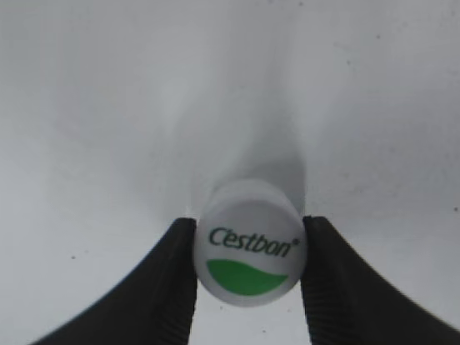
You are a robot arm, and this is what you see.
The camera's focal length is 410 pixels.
the white cap camera range: 10.4 cm
the white cap width, estimated: 2.9 cm
